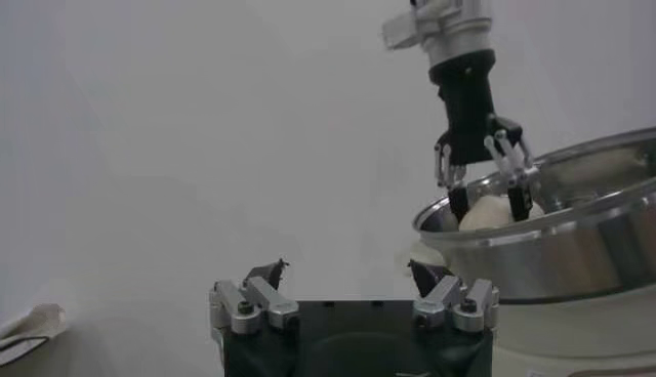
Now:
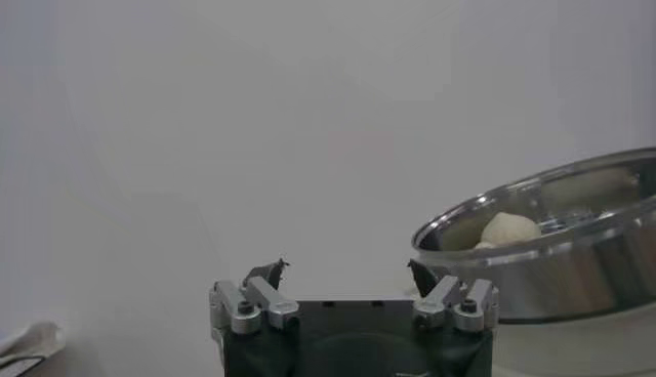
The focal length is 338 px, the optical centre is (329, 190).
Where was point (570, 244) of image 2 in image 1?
[574, 223]
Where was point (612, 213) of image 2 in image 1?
[619, 191]
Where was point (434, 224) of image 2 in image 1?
[436, 207]
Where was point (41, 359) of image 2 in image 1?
[45, 339]
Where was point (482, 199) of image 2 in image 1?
[485, 181]
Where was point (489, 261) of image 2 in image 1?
[491, 242]
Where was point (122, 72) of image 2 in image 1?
[118, 52]
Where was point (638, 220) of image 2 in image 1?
[645, 199]
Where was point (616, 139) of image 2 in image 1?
[623, 121]
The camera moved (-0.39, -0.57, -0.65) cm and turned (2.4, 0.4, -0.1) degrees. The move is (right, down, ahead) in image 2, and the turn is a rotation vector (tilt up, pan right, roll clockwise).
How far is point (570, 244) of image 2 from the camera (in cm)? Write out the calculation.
Same point in image 1: (574, 223)
Lens distortion: small
With the camera's turn undone = (574, 223) rotated by (-2.4, -0.4, 0.1) degrees = (572, 238)
Shift in y = 238 - 244 = -6 px, too small to triangulate
Depth ≈ 26.2 cm
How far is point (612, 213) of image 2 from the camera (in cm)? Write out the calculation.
Same point in image 1: (619, 191)
Lens distortion: small
With the camera's turn undone = (619, 191) rotated by (-2.4, -0.4, 0.1) degrees = (615, 206)
Shift in y = 206 - 213 = -7 px, too small to triangulate
Depth ≈ 25.4 cm
